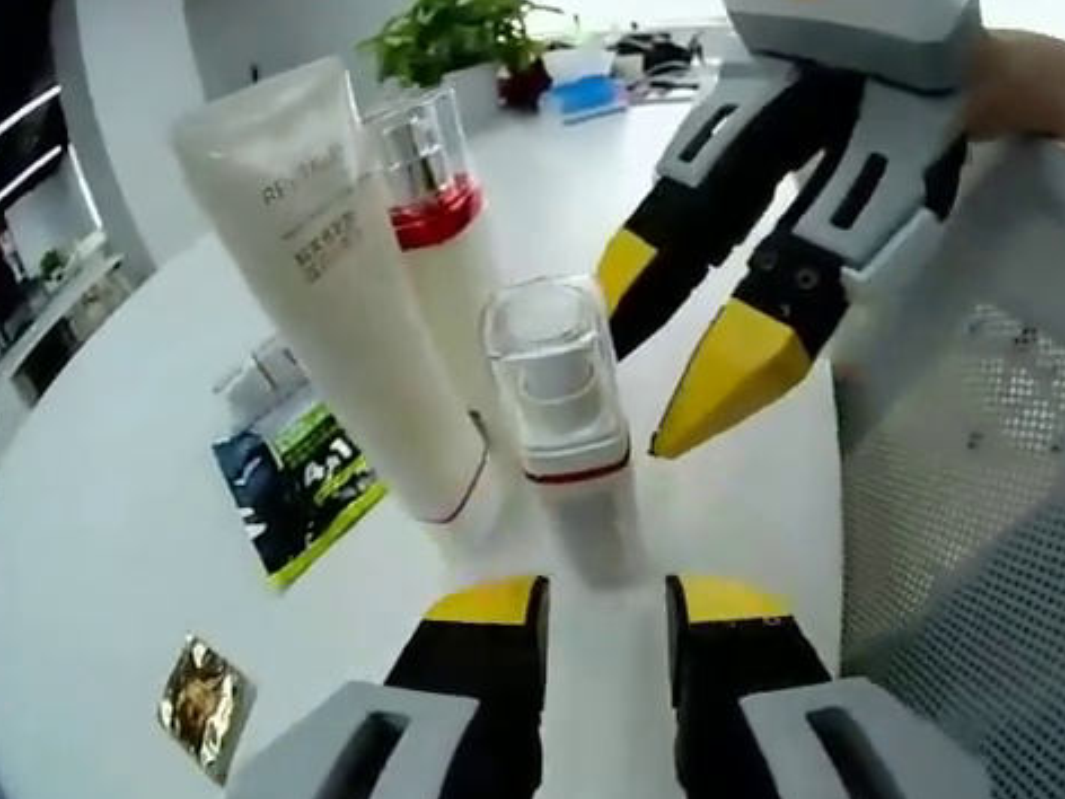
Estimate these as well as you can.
Prompt: To be centred horizontally in the shot, must the white tube seen at (x=267, y=154) move to the right or to the left?
Response: Right.

Prompt: right or left: where does the small bottle seen at (x=542, y=326) have to go to get to the white tube seen at (x=267, y=154)?
Response: Left.

Prompt: does moving the potted plant seen at (x=463, y=37) to the white tube seen at (x=267, y=154) mean bringing it closer to the camera or farther from the camera?
Response: Closer.

Prompt: In this gripper camera view, is the small bottle seen at (x=542, y=326) narrow enough to fit between fingers that open to 4 cm?
Response: Yes.

Prompt: From what you can see on screen, is the small bottle seen at (x=542, y=326) up or down from the white tube seen at (x=267, y=154)?
Response: Down.

Prompt: The potted plant seen at (x=463, y=37) remains still. In the picture, must the small bottle seen at (x=542, y=326) travel down or up to get to it?
Response: Up.

Prompt: Destination is the potted plant seen at (x=463, y=37). Moving the small bottle seen at (x=542, y=326) there: closer to the camera or farther from the camera?
Response: Farther.

